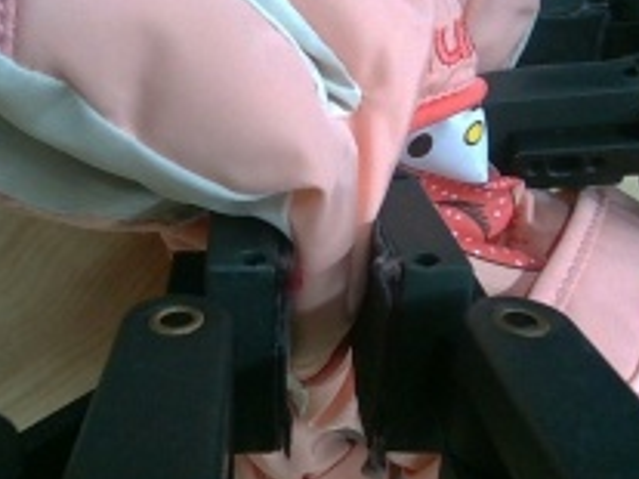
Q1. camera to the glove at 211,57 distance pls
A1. Depth: 6.9 cm.

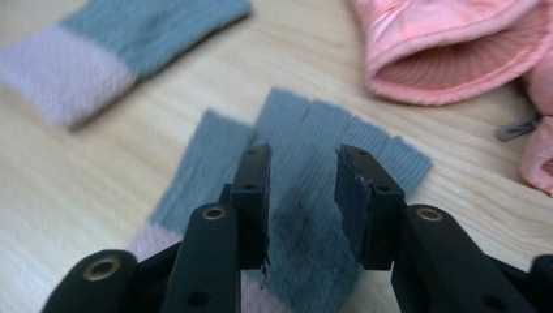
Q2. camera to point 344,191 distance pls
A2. Depth: 9.5 cm.

